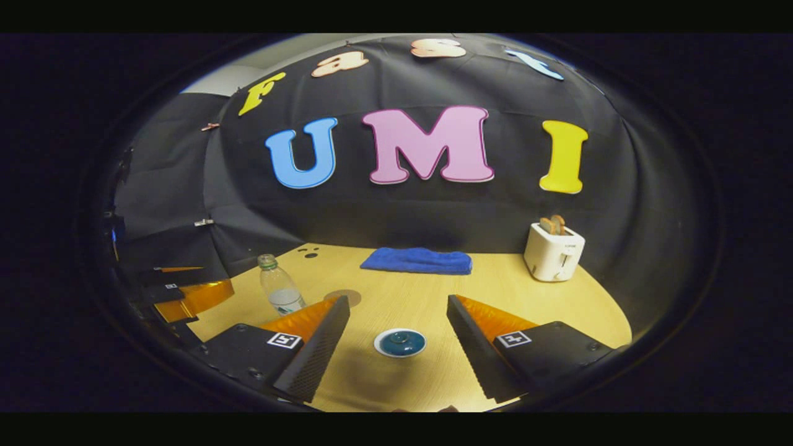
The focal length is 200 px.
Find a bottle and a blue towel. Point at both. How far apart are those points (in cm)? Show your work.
Bottle: at (279, 288), depth ≈ 26.2 cm
Blue towel: at (417, 259), depth ≈ 62.0 cm
Difference in the image plane ≈ 25.0 cm
Depth difference = 62.0 - 26.2 = 35.8 cm
Distance = √(difference in the image plane² + depth difference²) = √(25.0² + 35.8²) = 43.7 cm
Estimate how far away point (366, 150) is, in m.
0.580
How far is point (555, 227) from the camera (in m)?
0.433
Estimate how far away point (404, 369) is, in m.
0.247
